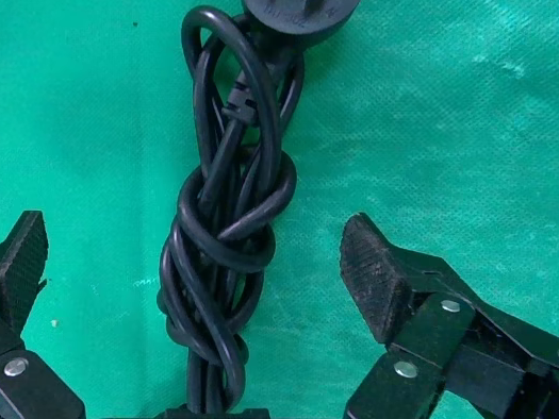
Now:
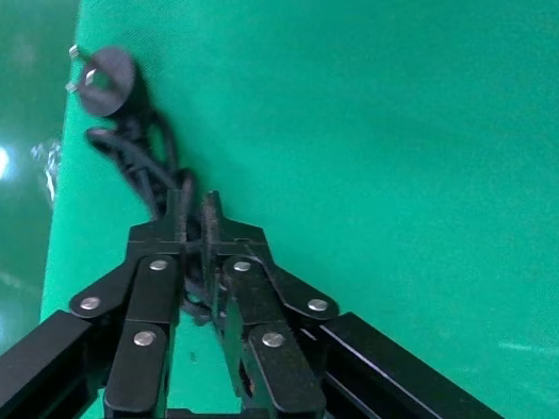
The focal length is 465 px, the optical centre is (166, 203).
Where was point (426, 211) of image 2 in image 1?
[42, 175]
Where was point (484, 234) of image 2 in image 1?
[88, 185]
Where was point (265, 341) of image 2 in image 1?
on the gripper
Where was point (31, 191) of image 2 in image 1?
out of view
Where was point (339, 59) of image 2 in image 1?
out of view
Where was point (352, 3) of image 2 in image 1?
out of view
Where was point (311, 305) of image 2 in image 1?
on the gripper
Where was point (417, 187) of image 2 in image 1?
[29, 155]
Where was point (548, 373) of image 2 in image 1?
hidden
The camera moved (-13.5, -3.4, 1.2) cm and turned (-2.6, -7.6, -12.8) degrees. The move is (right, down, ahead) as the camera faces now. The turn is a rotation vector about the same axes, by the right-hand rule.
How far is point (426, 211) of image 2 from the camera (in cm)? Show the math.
In image 1: (42, 175)
Lens distortion: small
With the camera's turn undone = (42, 175) rotated by (2.6, 7.6, 12.8) degrees = (117, 135)
Shift in x = 117 − 426 = -309 px
Pixels from centre = 117 − 166 = -49 px
Depth = (focal length × move right − pixels from centre × move ahead) ÷ shift = (465 × (-13.5) − (-49) × 1.2) ÷ (-309) = (-6277.5 − (-58.8)) ÷ (-309) = -6218.7 ÷ (-309) = 20.1 cm
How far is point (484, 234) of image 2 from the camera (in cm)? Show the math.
In image 1: (88, 185)
Lens distortion: small
With the camera's turn undone = (88, 185) rotated by (2.6, 7.6, 12.8) degrees = (158, 154)
Shift in x = 158 − 484 = -326 px
Pixels from centre = 158 − 166 = -8 px
Depth = (focal length × move right − pixels from centre × move ahead) ÷ shift = (465 × (-13.5) − (-8) × 1.2) ÷ (-326) = (-6277.5 − (-9.6)) ÷ (-326) = -6267.9 ÷ (-326) = 19.2 cm
